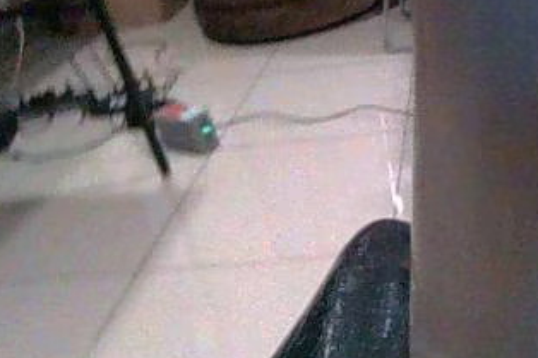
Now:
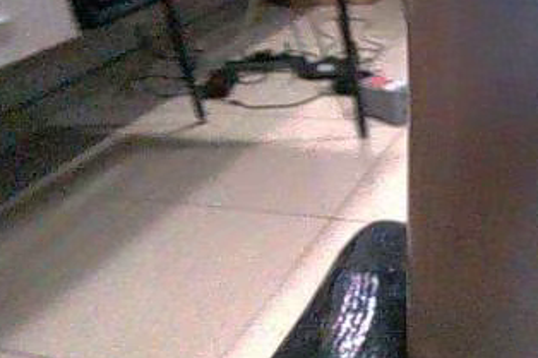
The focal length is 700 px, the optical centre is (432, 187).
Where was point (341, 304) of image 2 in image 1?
on the gripper
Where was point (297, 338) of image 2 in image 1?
on the gripper
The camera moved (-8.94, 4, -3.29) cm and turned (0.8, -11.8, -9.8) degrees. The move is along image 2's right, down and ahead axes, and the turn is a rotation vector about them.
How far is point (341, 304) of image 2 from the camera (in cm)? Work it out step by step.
In image 1: it moves with the camera, so can't triangulate
Estimated depth ~ 6.7 cm
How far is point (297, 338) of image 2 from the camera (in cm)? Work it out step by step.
In image 1: it moves with the camera, so can't triangulate
Estimated depth ~ 6.6 cm
